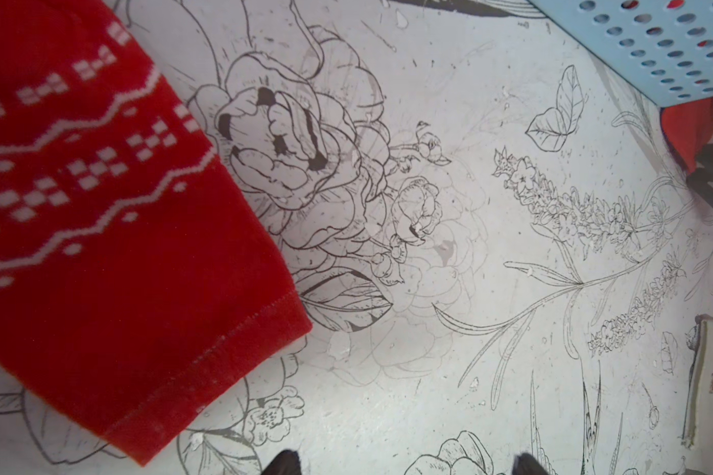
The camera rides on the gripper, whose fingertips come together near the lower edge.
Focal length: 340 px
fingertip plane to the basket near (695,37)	17.9 cm
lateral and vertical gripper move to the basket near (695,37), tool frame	right: 17.1 cm; up: 11.5 cm
